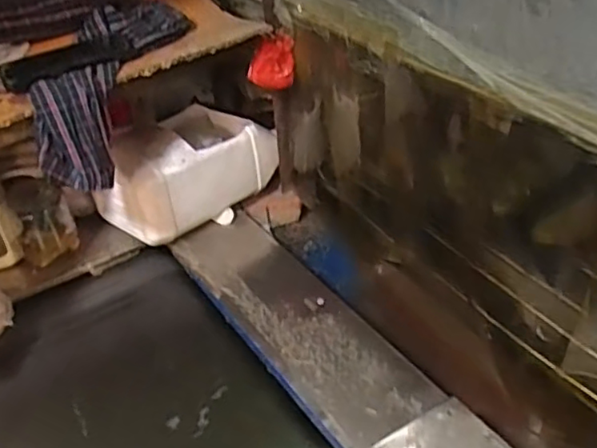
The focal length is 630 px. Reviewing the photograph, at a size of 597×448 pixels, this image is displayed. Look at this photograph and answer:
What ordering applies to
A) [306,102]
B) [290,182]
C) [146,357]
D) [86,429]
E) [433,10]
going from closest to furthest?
1. [433,10]
2. [86,429]
3. [146,357]
4. [306,102]
5. [290,182]

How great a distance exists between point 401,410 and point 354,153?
36.4 centimetres

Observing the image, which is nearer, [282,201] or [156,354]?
[156,354]

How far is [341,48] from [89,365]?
0.503 metres

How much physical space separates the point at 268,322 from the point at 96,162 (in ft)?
0.939

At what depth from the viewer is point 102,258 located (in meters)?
0.939

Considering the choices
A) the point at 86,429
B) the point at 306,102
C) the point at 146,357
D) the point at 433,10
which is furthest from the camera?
the point at 306,102

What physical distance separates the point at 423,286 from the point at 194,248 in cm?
34.6

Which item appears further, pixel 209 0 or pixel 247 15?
pixel 247 15

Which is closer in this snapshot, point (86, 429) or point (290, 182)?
point (86, 429)

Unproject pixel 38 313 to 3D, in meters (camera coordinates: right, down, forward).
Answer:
(-0.362, 0.124, 0.875)

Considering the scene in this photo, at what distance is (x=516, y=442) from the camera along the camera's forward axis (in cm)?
71.2

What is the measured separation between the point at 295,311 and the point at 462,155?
42.3 centimetres

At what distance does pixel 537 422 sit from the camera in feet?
2.373

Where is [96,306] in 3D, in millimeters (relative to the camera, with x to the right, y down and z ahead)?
(-283, 116, 878)

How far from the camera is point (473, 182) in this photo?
3.396 feet

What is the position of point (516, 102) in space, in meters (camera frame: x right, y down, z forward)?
(0.198, -0.110, 0.569)

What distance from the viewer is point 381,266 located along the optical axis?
0.950 metres

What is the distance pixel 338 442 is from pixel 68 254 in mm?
531

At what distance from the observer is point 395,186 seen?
2.794 feet

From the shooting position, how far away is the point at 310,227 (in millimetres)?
1046

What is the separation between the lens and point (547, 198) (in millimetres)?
988

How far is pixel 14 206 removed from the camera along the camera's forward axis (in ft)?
2.938
